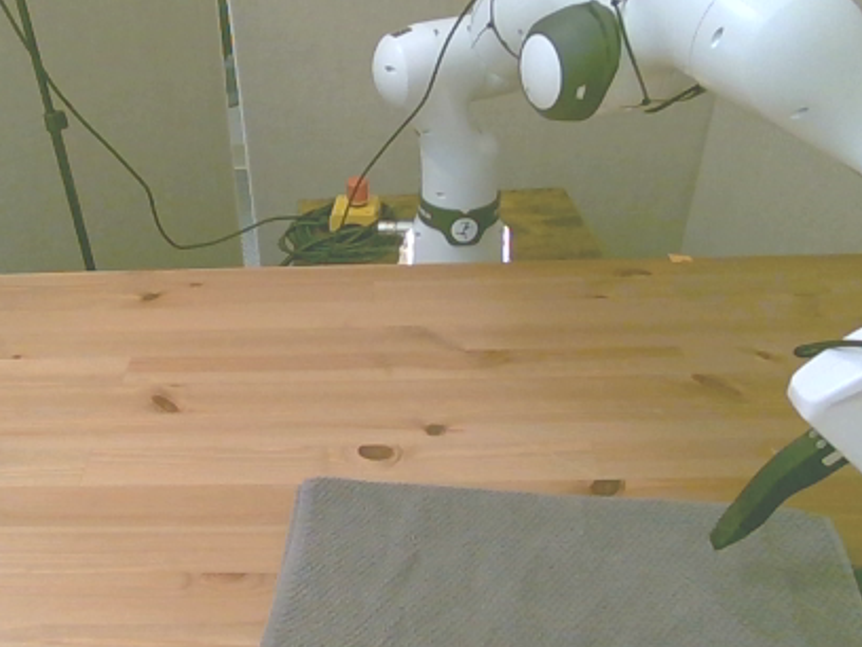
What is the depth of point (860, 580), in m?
0.535
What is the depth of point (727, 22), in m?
0.640
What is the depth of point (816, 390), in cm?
47.5
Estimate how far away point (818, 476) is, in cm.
50.1
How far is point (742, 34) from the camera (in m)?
0.629
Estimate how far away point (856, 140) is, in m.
0.637
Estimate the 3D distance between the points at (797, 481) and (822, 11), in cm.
34.6
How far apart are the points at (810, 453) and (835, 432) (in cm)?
2.5
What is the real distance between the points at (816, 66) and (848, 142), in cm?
7.3
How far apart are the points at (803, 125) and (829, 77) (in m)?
0.042
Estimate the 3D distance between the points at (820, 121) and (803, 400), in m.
0.269
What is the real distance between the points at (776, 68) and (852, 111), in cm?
6.9
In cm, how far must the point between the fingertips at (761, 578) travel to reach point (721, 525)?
4.9
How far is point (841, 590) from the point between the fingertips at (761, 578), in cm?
5.0
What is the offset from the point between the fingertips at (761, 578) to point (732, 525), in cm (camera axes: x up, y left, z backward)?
3.9, 2.8, 1.8
